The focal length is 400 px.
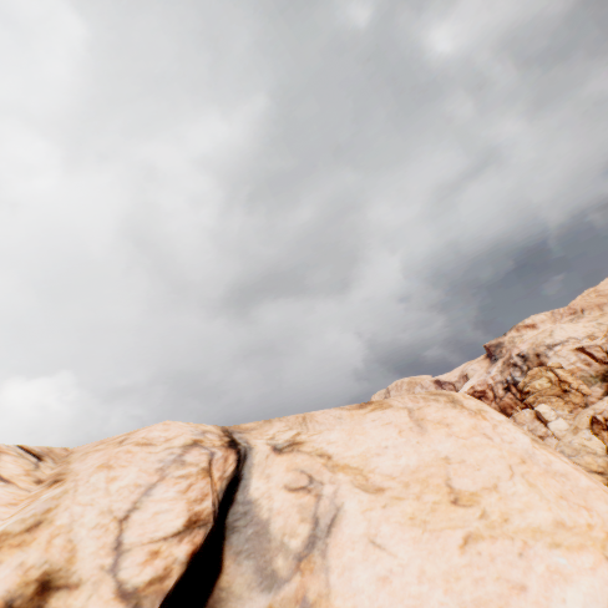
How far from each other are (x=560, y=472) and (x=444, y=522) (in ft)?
9.92

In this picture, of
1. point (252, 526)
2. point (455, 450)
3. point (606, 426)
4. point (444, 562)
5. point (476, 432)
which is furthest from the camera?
point (606, 426)

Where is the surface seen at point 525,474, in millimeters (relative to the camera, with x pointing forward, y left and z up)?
(7276, -4304, -3350)

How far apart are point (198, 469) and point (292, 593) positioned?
2247mm

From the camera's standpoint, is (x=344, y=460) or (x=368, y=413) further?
(x=368, y=413)

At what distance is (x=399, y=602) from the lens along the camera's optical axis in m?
5.07

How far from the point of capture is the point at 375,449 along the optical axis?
25.6ft

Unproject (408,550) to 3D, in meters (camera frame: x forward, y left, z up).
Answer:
(5.74, -1.60, -3.80)

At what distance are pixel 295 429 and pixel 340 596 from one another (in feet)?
11.9

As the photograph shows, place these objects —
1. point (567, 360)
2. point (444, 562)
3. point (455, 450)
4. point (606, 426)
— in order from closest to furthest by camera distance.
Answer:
point (444, 562) < point (455, 450) < point (606, 426) < point (567, 360)

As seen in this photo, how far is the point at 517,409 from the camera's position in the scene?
49.0 meters

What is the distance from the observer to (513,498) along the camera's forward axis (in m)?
6.61

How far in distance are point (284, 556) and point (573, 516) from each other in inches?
194

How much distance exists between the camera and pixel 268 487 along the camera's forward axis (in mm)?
6850

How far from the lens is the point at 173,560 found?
4.68 m

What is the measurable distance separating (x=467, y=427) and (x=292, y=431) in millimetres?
4097

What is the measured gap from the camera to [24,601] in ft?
12.4

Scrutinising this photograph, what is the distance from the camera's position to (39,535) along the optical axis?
14.4ft

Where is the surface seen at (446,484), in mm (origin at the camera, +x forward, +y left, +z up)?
(6909, -2616, -3335)

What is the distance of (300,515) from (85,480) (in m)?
3.24

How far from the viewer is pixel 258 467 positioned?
7109mm

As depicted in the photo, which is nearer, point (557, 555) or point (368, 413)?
point (557, 555)

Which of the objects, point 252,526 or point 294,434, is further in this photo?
point 294,434
